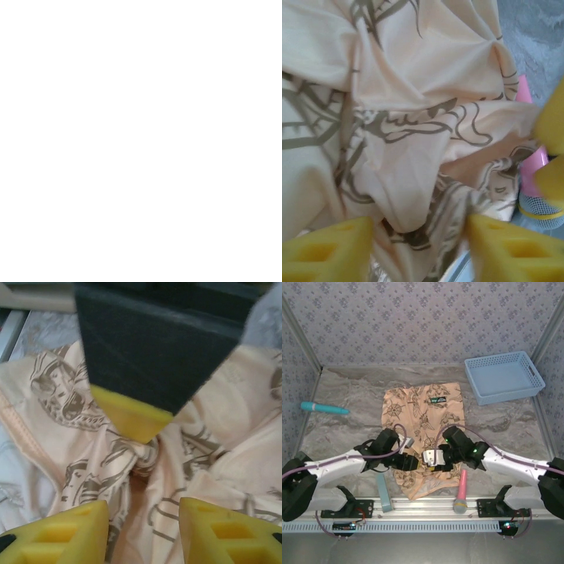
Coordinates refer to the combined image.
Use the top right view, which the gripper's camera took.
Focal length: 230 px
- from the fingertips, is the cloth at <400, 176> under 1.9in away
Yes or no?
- Yes
